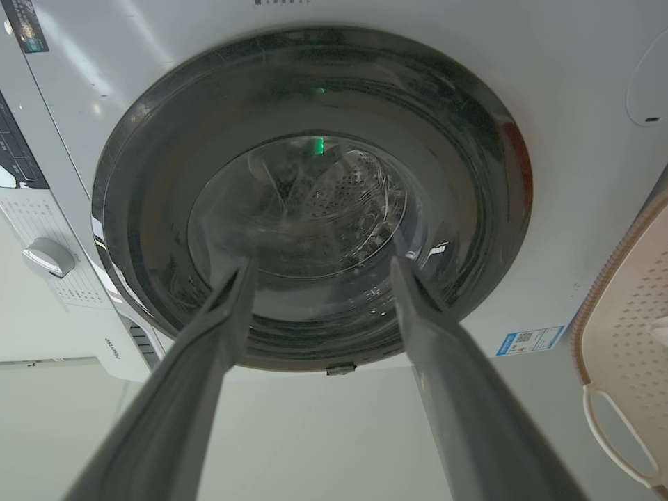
**camera distance: the surface at <568, 318> less than the surface at <359, 137>? Reply YES or NO.**
NO

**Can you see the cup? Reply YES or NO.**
NO

**Report the depth value at the basket. It may not be in the frame, in which case answer N/A.**
It's roughly 0.442 metres from the lens.

